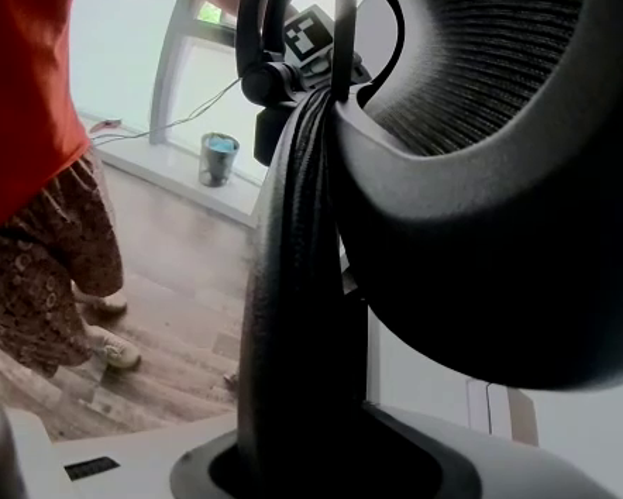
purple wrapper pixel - Not visible.
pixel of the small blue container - (217, 157)
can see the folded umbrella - No.
